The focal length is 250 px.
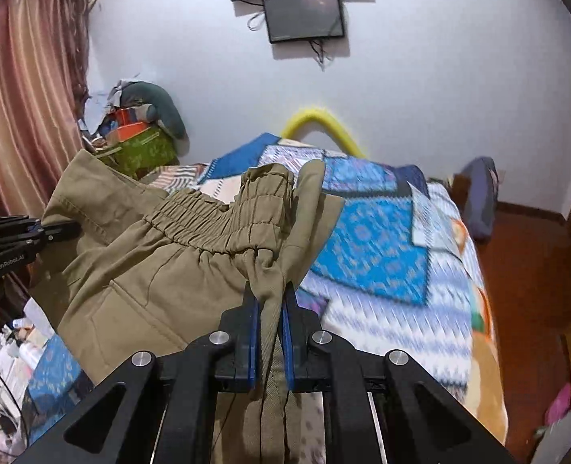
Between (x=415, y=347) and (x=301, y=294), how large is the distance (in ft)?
0.57

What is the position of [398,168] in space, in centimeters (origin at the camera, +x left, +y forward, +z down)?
(-37.2, 73.2, -20.5)

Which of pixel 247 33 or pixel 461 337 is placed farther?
pixel 247 33

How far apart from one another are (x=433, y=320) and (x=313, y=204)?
11.40 inches

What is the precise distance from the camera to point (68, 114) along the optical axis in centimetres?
108.7

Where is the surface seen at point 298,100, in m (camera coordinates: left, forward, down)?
(-0.083, 1.257, -0.738)

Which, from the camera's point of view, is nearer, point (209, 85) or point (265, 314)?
point (265, 314)

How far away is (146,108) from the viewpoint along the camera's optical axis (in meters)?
1.27

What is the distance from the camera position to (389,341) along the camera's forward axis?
27.6 centimetres

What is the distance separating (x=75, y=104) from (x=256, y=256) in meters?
2.12

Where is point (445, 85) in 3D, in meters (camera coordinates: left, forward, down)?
(-0.876, 0.949, -0.767)

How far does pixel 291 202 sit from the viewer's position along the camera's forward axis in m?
0.13

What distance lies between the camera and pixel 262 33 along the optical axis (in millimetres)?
1036

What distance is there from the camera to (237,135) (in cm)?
148.5

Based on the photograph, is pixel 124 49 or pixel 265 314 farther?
pixel 124 49

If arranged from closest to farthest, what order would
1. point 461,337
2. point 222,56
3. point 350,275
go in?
point 461,337
point 350,275
point 222,56

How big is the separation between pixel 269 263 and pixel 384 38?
1369 millimetres

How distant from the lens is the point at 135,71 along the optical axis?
50.92 inches

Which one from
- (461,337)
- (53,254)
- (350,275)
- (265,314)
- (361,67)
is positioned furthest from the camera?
(361,67)

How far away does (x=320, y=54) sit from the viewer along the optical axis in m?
1.06

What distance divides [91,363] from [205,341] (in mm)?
121

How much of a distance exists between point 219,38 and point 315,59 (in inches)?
23.11

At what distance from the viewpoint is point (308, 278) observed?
353 mm
